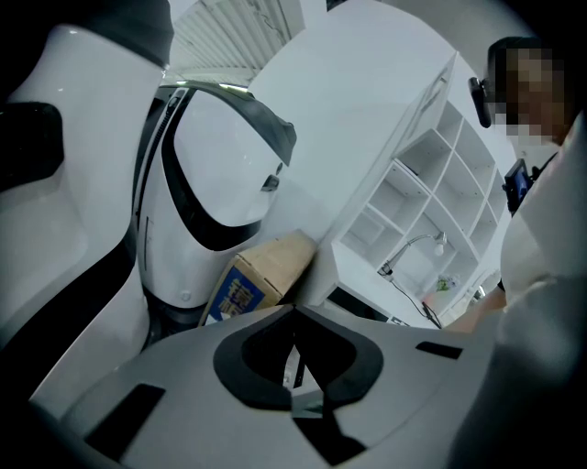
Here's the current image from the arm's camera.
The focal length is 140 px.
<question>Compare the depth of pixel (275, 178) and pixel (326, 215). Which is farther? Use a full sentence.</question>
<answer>Of pixel (275, 178) and pixel (326, 215), the more distant from the viewpoint is pixel (326, 215).</answer>
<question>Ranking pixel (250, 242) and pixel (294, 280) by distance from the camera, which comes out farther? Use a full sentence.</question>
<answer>From the camera's viewpoint, the farther of pixel (250, 242) and pixel (294, 280) is pixel (250, 242).</answer>
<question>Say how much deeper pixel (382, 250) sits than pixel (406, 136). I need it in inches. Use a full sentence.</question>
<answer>Along the optical axis, pixel (382, 250) lies beyond pixel (406, 136) by 10.1 inches.</answer>
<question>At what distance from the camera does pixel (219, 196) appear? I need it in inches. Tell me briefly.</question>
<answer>Looking through the camera, pixel (219, 196) is about 14.0 inches away.</answer>
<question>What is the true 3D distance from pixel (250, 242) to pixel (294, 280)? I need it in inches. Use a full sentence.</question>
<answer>Pixel (294, 280) lies at a distance from pixel (250, 242) of about 14.9 inches.</answer>
